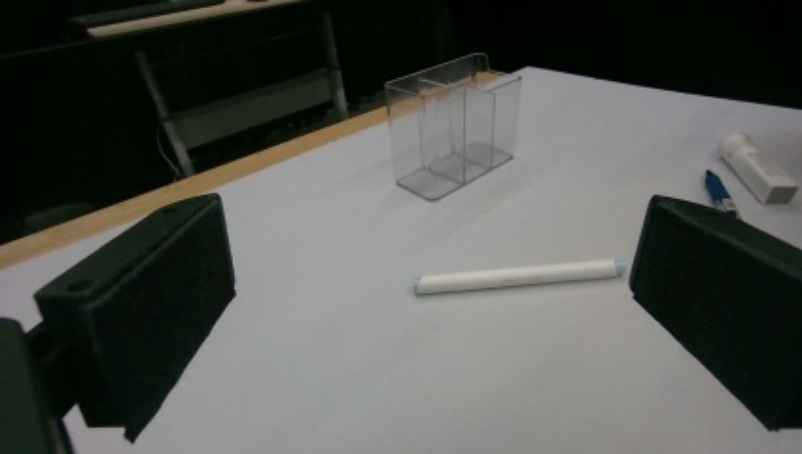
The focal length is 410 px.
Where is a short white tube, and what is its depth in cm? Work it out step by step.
Location: (757, 169)
Edge pixels: (744, 183), (769, 158)
Apparent span = sqrt((769 - 744)^2 + (183 - 158)^2) = 35 px
Actual span: about 2.8 cm
Distance from the camera = focal length * actual span / apparent span = 410 * 2.8 / 35 = 32.8 cm
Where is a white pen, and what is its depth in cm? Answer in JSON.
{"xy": [519, 279], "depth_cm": 28.3}
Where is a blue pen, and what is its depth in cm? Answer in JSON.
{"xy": [719, 190], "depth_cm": 34.2}
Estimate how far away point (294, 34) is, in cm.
214.3
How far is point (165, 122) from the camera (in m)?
1.566
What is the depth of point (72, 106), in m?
1.525
